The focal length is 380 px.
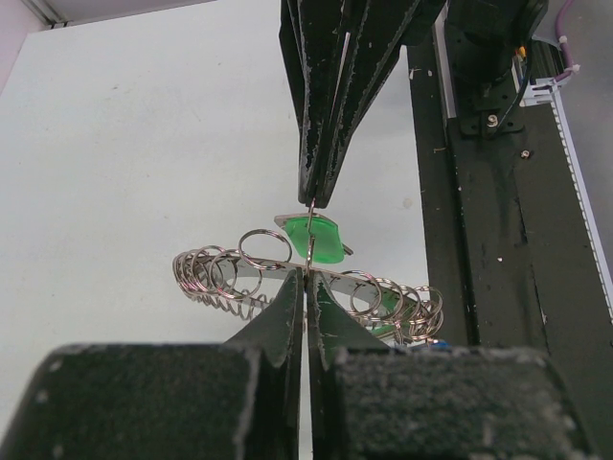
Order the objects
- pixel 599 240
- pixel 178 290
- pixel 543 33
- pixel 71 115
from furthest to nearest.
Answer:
pixel 71 115, pixel 543 33, pixel 178 290, pixel 599 240

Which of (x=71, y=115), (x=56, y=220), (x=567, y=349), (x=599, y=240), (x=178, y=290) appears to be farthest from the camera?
(x=71, y=115)

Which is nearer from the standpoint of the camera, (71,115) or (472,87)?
(472,87)

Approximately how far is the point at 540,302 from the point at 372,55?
0.339m

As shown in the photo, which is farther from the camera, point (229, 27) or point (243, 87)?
point (229, 27)

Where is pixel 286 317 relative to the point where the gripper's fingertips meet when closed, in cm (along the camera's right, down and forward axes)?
(-0.4, 0.4, -5.4)

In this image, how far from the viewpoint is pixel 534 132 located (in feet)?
1.394

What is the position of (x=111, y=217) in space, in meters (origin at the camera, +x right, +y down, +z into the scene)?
(-0.272, -0.022, 0.511)

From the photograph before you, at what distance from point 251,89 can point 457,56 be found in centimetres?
28.2

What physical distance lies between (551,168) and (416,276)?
0.191 m

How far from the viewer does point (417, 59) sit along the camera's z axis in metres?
0.511

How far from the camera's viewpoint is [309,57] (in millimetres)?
115

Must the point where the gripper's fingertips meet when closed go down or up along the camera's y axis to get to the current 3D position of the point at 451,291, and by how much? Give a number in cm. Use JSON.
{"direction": "down", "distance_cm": 4.3}

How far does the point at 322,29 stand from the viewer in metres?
0.112

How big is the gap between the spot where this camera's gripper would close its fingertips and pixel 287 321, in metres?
0.057

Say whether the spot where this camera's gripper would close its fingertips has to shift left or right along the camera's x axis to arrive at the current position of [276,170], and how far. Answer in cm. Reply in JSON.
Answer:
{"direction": "left", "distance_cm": 4.1}

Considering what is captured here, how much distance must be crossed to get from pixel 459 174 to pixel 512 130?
0.081 meters

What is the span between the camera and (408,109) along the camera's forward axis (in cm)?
48.0

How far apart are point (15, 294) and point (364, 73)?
0.573 metres

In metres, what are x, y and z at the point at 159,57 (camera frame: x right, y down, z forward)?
(-0.251, -0.293, 0.619)

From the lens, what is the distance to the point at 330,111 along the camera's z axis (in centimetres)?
12.3

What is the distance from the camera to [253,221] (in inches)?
18.17

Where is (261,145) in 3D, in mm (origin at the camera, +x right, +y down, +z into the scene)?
(-66, -118, 505)

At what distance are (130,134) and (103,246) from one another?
0.593ft

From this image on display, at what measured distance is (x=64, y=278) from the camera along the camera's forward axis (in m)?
0.488

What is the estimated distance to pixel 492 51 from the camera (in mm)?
413

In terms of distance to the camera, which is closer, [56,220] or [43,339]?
[43,339]
